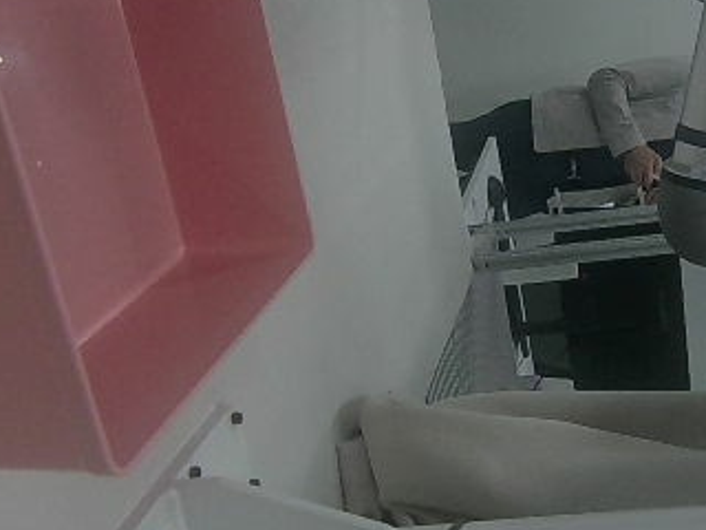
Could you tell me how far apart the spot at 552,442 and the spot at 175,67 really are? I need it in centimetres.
54.4 centimetres.
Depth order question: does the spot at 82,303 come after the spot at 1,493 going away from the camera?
Yes.
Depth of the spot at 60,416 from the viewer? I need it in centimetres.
48.8 centimetres.
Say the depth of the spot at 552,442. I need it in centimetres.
103.5 centimetres.
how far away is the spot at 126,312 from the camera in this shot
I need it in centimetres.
70.3 centimetres.
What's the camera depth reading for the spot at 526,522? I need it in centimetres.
68.9 centimetres.
